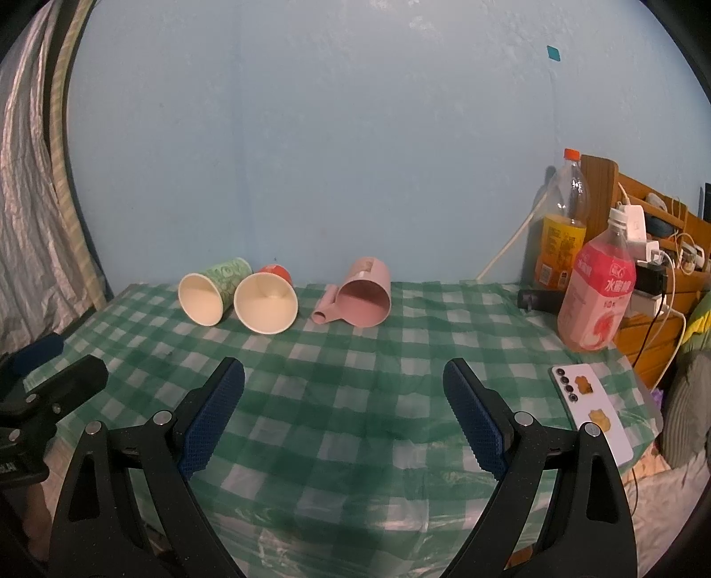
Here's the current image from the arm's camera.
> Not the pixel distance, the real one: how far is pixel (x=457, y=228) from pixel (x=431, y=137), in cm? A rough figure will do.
16 cm.
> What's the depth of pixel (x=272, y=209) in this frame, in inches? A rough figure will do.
18 in.
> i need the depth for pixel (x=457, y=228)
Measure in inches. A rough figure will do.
17 in.
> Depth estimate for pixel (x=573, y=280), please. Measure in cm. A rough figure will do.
28 cm.
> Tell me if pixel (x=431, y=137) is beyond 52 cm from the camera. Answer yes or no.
No.
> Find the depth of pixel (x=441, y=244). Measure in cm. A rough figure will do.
46 cm.
